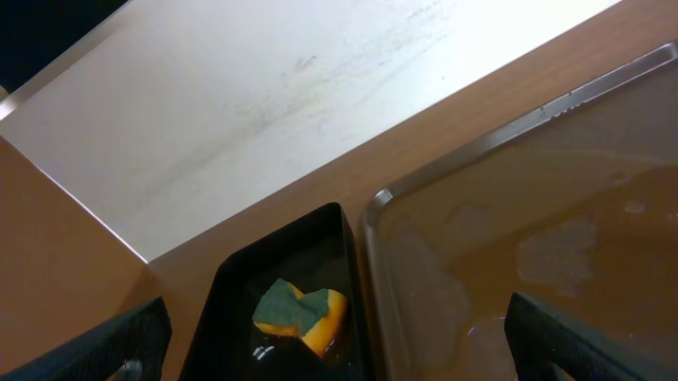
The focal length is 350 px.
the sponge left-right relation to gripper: left
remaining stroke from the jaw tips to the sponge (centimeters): 16.9
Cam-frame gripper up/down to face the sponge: down
